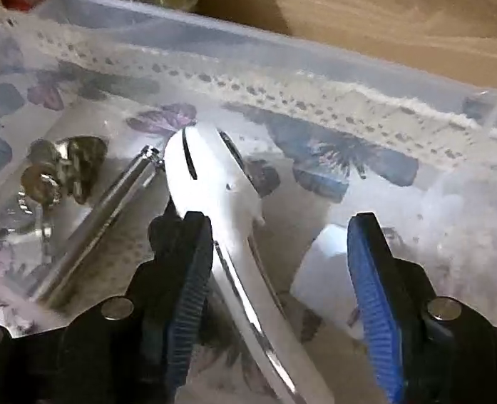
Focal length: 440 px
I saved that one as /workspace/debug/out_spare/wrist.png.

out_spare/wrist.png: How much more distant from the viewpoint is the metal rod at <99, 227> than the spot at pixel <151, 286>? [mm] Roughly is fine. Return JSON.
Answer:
{"estimate_mm": 121}
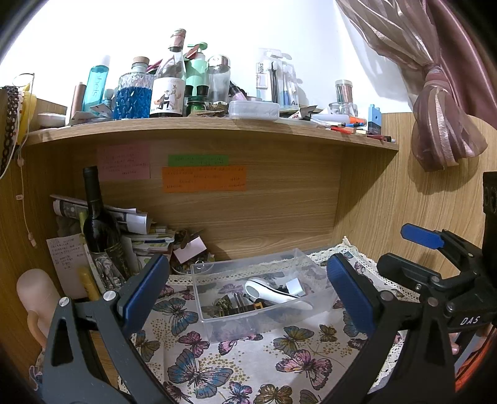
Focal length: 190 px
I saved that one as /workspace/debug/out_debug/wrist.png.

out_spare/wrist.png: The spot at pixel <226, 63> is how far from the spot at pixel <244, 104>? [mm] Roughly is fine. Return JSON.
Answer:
{"estimate_mm": 28}
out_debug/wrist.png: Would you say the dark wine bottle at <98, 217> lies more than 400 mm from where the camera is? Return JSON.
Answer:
{"estimate": false}
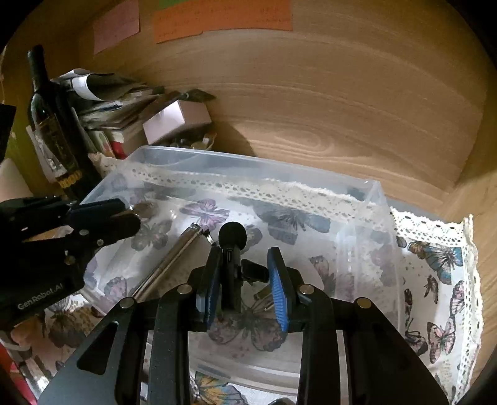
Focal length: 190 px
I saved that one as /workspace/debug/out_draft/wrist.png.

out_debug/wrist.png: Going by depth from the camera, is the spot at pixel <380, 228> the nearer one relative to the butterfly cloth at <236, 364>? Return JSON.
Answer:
{"estimate": false}
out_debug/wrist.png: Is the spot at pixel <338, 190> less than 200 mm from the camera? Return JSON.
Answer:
{"estimate": false}
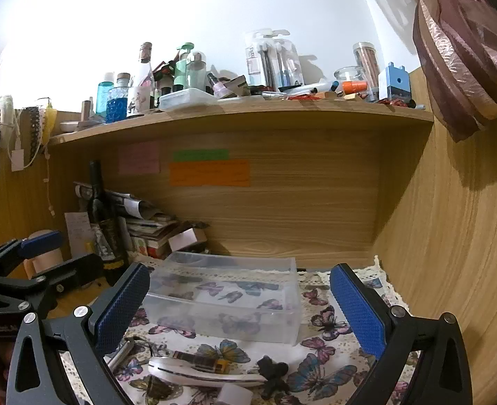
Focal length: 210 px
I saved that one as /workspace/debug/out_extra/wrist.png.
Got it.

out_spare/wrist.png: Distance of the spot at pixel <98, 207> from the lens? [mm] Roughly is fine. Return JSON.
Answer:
{"estimate_mm": 215}
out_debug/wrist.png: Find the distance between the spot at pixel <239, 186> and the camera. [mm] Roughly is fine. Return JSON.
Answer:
{"estimate_mm": 483}
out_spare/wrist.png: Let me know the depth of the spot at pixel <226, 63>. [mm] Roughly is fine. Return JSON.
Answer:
{"estimate_mm": 256}
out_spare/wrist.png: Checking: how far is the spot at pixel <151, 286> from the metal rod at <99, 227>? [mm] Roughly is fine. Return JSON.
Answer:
{"estimate_mm": 133}
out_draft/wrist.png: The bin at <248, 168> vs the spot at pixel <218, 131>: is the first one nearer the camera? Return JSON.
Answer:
{"estimate": true}
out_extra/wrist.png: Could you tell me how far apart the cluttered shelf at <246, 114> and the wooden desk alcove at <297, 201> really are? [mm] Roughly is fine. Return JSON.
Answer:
{"estimate_mm": 275}
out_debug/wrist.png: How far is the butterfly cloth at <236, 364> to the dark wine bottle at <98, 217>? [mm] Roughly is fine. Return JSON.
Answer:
{"estimate_mm": 319}
